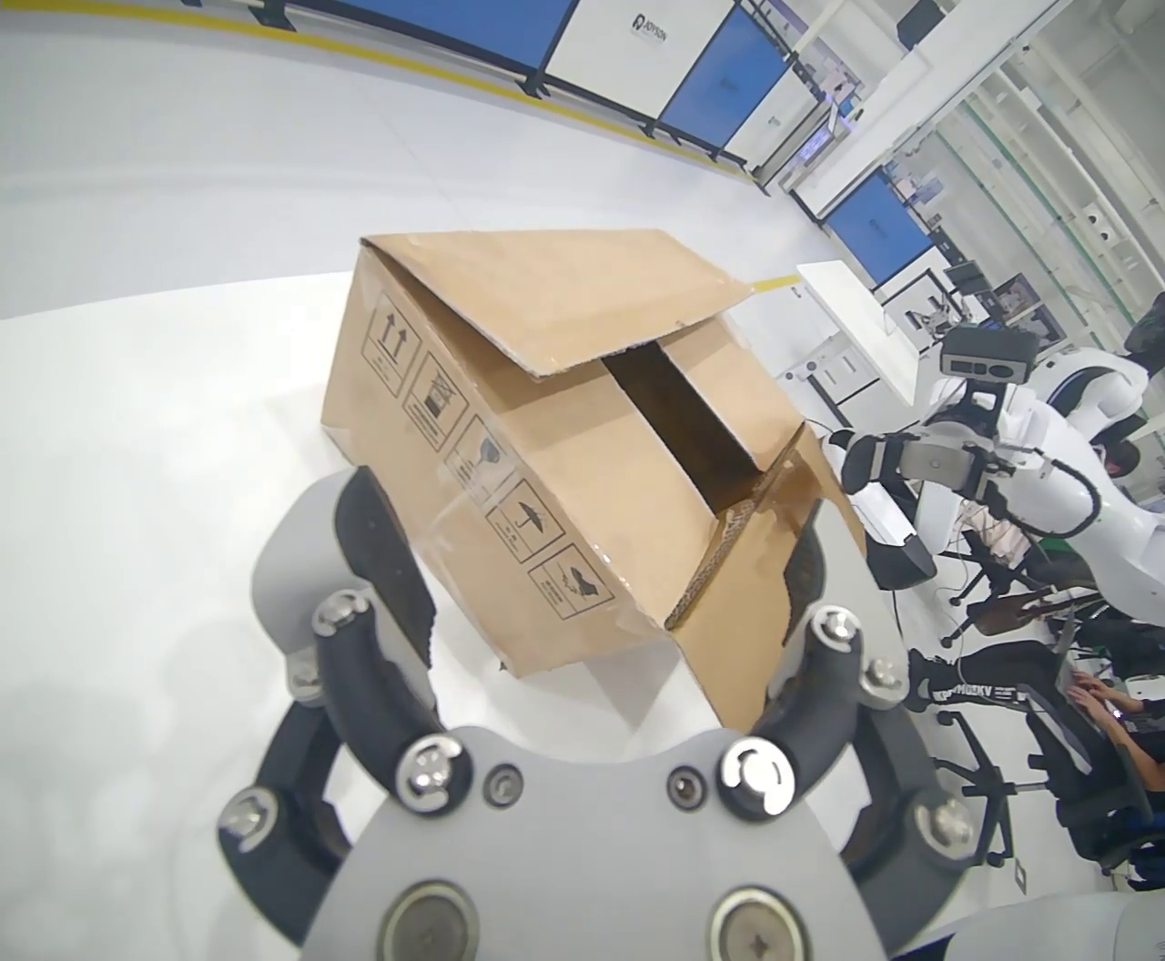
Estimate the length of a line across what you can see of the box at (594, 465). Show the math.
Actual span ≈ 35.2 cm
Opposite edges: (545, 669), (651, 230)
Span in the image = sqrt((651 - 545)^2 + (669 - 230)^2) = 452 px
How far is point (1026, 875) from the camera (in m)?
1.719
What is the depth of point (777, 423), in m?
0.368
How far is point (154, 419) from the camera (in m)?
0.255
